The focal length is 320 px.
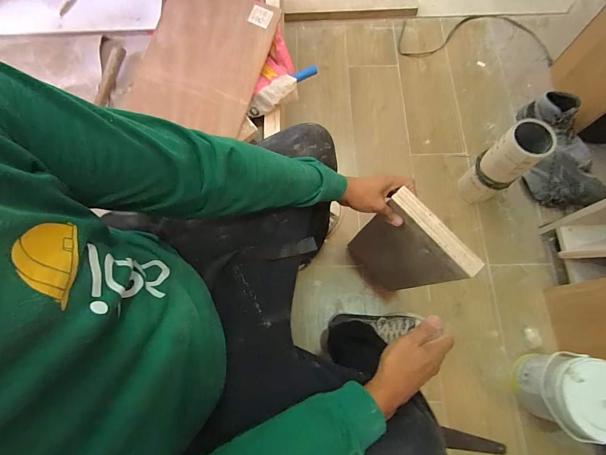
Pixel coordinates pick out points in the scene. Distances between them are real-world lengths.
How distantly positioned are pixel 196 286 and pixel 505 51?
1.57 metres

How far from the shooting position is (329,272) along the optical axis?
3.362ft

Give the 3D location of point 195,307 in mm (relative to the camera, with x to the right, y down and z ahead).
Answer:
(-137, 102, 406)

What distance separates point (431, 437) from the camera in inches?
17.50

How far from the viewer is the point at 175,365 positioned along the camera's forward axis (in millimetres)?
335

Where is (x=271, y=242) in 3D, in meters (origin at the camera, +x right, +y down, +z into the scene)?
(-0.052, 0.026, 0.531)

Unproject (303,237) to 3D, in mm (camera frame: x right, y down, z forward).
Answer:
(1, 18, 554)

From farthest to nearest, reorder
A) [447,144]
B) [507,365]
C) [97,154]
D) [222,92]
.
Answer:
[447,144] > [507,365] > [222,92] > [97,154]

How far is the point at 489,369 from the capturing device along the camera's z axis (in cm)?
93.6

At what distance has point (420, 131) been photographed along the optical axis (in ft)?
3.91

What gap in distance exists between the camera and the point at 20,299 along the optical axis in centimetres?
20.9

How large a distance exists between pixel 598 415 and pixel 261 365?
2.597 feet

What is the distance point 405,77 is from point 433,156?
1.182 feet

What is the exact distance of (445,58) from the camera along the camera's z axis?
130.8 centimetres

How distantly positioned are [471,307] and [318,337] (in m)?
0.49

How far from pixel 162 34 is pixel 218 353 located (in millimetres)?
669

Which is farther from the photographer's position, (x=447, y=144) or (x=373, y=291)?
(x=447, y=144)

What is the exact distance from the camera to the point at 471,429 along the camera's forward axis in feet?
2.91

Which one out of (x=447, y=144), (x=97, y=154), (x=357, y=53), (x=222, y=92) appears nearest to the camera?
(x=97, y=154)

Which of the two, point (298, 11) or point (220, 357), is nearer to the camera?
point (220, 357)

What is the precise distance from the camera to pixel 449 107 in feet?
4.07

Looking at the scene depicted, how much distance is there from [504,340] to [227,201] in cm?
96.2

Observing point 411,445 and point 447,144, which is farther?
point 447,144
